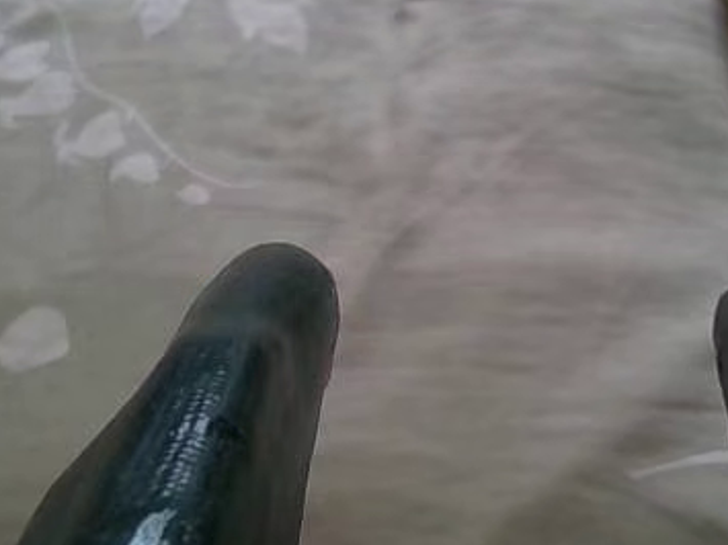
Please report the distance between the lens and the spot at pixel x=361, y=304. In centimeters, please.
roughly 27.2 centimeters
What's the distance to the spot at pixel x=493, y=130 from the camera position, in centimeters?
roughly 30.0 centimeters
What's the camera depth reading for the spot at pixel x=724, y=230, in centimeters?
roughly 27.5 centimeters
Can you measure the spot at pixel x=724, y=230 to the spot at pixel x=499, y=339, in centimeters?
roughly 9.0 centimeters
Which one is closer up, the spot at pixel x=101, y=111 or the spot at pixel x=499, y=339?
the spot at pixel x=499, y=339
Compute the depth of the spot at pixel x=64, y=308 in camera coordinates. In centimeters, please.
roughly 27.5 centimeters
